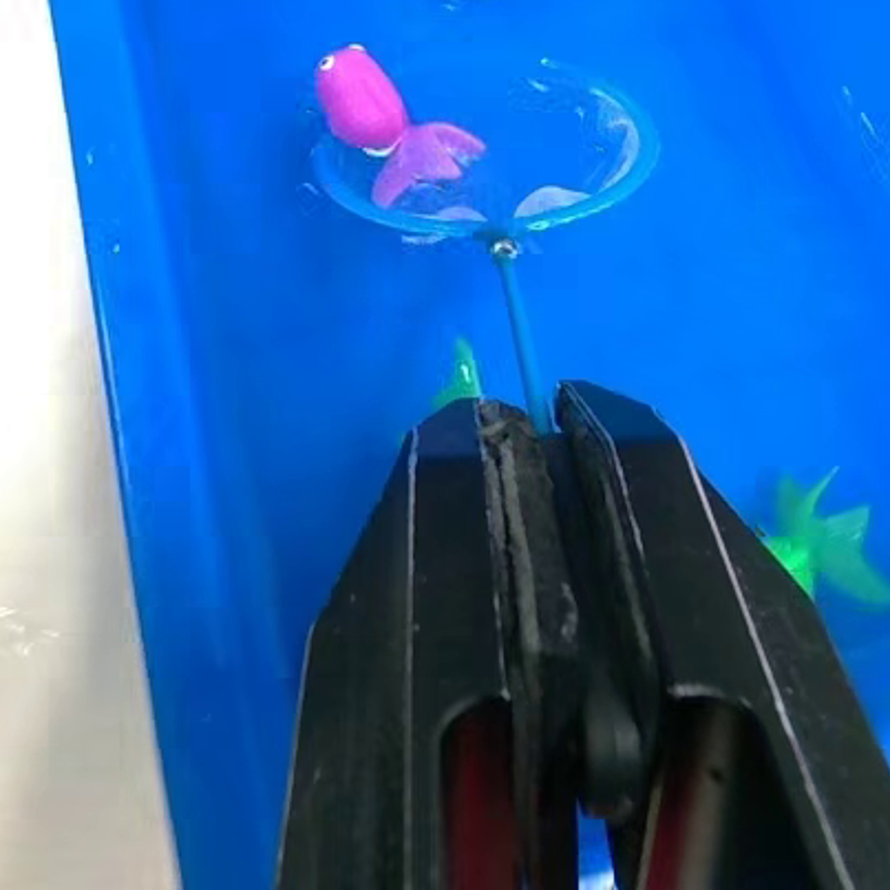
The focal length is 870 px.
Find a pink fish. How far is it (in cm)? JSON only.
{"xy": [369, 107], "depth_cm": 18.0}
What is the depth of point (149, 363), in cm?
11.7
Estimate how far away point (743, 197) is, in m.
0.212
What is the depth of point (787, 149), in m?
0.219
